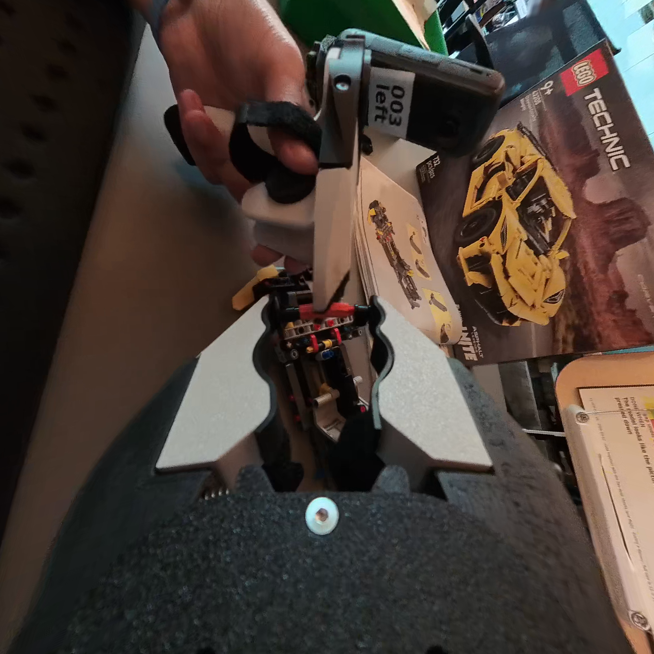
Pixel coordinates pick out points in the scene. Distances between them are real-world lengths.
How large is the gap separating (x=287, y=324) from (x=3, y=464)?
0.486 ft

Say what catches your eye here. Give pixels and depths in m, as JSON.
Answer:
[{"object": "instruction booklet", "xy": [400, 254], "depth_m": 0.393}]

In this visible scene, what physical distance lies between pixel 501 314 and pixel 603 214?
0.523 ft

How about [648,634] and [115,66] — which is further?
[648,634]

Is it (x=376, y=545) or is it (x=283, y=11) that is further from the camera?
(x=283, y=11)

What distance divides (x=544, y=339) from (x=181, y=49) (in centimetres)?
46.2

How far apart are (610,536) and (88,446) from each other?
479 millimetres

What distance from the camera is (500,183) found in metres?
0.417

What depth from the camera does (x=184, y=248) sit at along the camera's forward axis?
191 millimetres

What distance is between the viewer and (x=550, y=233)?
1.211ft

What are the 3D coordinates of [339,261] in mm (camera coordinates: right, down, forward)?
(6, -31, 129)

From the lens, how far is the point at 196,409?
75 mm

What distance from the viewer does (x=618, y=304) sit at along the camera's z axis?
320mm

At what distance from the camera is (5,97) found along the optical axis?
0.129 meters

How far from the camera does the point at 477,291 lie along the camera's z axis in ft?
1.409

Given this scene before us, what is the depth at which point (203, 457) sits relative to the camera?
63mm

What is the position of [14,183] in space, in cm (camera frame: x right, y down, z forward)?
(-14.2, -6.5, 12.5)
